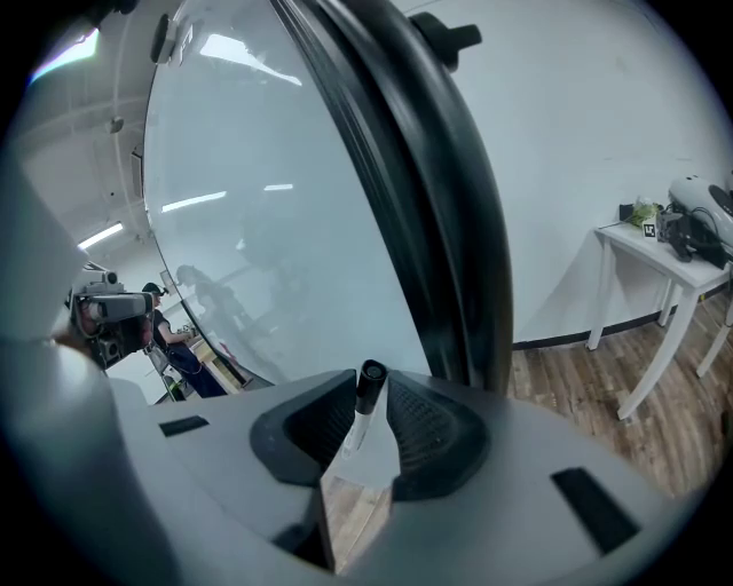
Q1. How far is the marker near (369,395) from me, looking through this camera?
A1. That's 10.5 cm.

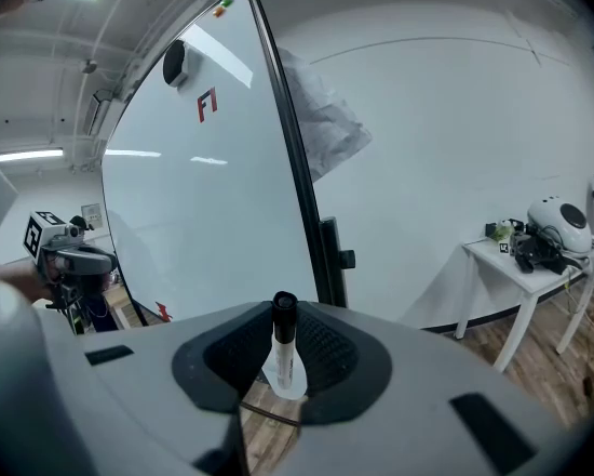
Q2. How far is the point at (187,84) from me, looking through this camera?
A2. That's 21.6 cm.

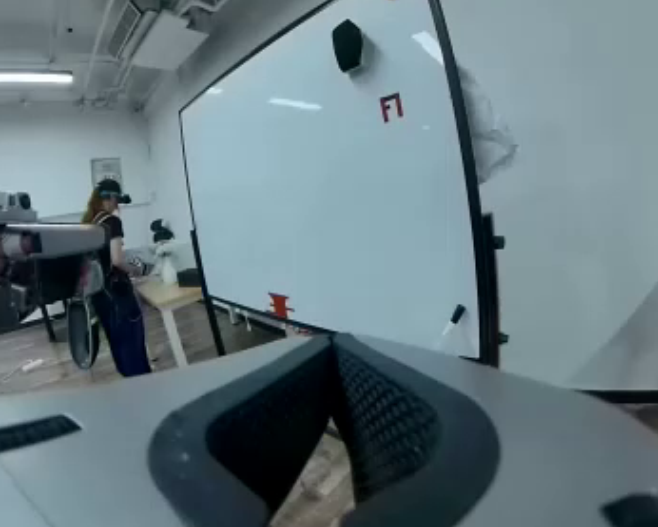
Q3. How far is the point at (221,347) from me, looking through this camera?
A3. That's 144.0 cm.

